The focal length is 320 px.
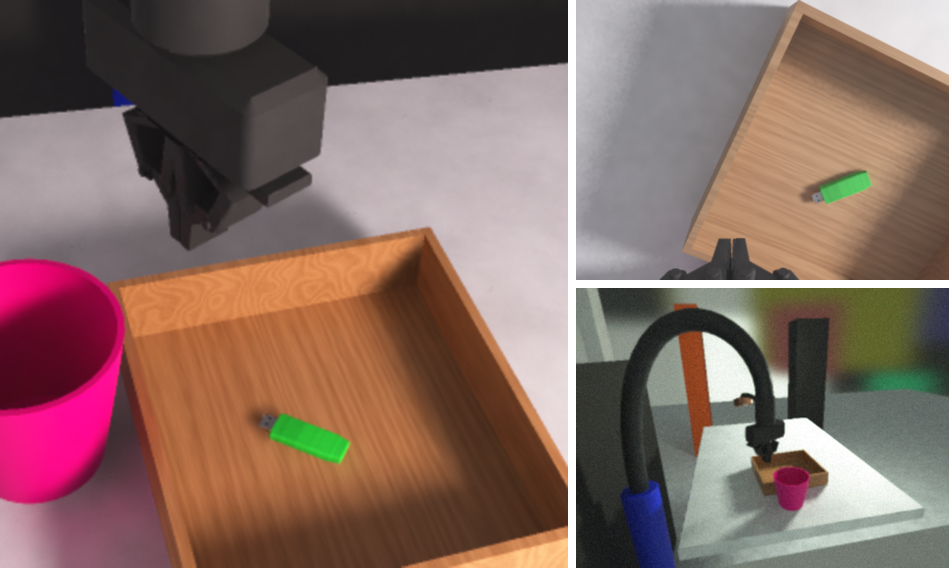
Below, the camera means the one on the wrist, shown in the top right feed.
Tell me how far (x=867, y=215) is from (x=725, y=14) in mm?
170

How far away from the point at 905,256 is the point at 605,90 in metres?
0.249

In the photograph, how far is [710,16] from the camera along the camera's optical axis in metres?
0.193

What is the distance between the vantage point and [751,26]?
0.196 meters

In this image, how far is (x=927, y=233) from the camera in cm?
24.4

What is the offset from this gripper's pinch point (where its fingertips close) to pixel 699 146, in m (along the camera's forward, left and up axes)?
(0.064, 0.029, 0.053)

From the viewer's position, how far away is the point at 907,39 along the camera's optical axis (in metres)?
0.203

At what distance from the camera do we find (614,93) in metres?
0.205

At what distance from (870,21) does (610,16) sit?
160 millimetres

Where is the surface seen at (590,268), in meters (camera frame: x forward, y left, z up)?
(0.247, 0.137, -0.103)

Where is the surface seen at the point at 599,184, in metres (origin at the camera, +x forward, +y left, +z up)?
(0.225, 0.119, -0.032)

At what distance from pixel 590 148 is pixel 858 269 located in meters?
0.219

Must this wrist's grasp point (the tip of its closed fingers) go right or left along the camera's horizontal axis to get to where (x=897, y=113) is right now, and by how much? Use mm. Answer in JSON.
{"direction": "right", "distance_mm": 103}

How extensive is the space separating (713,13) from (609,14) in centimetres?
6.4

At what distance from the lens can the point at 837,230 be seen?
0.241 m

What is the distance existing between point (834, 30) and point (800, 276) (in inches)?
6.50

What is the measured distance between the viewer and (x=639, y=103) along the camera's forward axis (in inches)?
8.19

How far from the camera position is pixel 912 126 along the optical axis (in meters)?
0.218

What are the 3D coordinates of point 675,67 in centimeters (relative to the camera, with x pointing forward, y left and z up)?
(20.2, 5.6, 4.7)

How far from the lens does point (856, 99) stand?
0.691ft
